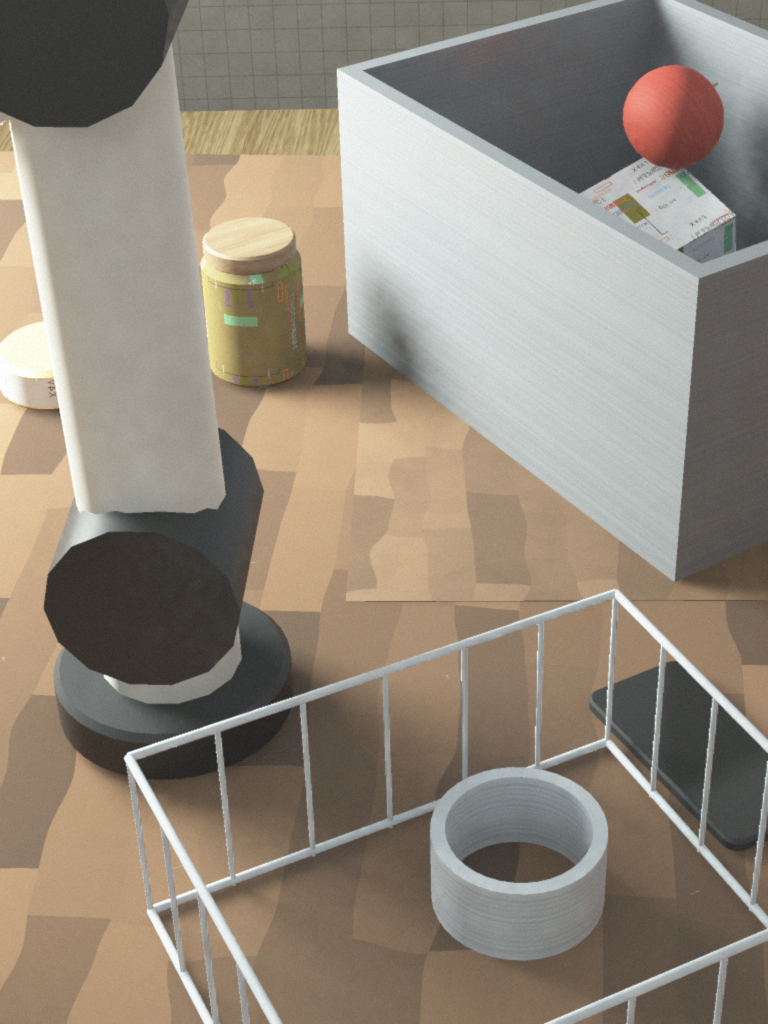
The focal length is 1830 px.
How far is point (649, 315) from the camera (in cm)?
110.9
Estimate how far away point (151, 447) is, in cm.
94.7
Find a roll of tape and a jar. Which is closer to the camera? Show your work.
Roll of tape: pixel (509, 906), depth ≈ 90.7 cm
Jar: pixel (254, 302), depth ≈ 134.7 cm
Compare the depths: 90.7 < 134.7
Closer: roll of tape
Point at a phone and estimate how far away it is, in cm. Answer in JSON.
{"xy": [690, 749], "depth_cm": 104.2}
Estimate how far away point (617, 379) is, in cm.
116.1
